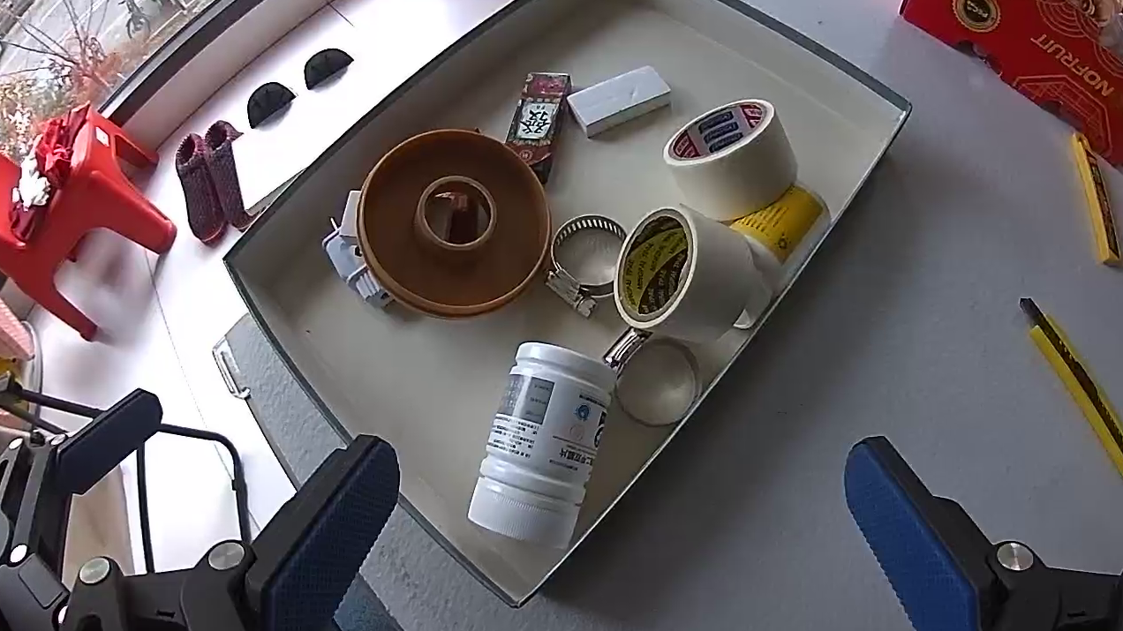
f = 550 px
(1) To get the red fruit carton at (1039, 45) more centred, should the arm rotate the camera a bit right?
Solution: Yes.
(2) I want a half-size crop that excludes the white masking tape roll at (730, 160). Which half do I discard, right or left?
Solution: Right.
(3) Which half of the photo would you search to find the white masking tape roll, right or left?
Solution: Right.
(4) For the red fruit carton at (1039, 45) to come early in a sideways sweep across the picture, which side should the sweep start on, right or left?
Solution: Right.
